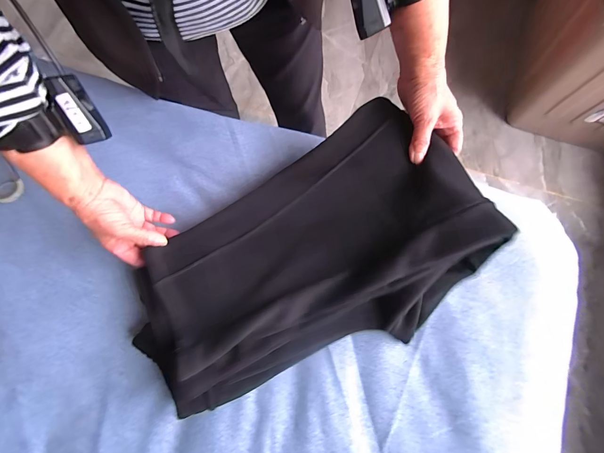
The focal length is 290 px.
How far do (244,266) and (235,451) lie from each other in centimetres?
23.8

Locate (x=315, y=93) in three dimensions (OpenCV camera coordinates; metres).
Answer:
(0.028, -0.277, 0.602)

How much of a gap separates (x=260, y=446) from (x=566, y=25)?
4.231 ft

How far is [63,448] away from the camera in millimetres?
390

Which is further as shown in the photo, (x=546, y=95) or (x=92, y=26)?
(x=546, y=95)

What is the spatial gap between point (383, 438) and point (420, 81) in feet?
1.49

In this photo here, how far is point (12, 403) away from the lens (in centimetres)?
40.5

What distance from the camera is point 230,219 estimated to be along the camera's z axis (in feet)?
1.38

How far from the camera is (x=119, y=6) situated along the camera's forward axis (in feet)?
0.98

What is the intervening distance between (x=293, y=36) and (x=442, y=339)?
52.6cm

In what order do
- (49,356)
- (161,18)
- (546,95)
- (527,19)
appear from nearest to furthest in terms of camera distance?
(161,18), (49,356), (546,95), (527,19)

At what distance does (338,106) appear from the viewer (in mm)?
1178

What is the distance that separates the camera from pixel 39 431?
398mm

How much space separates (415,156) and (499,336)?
270 mm

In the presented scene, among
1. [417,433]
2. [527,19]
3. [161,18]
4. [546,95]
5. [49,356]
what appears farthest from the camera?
[527,19]

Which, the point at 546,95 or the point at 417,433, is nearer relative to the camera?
the point at 417,433

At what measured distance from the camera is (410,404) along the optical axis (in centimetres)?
38.1

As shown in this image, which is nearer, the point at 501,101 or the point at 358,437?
the point at 358,437

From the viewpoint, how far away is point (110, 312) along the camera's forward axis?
1.443 ft

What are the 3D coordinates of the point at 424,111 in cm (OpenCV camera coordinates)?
(15.1, -14.2, 35.7)

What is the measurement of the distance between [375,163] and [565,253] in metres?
0.34

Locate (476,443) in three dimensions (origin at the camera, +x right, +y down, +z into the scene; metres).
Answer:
(0.215, 0.268, 0.356)

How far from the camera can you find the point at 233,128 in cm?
50.8
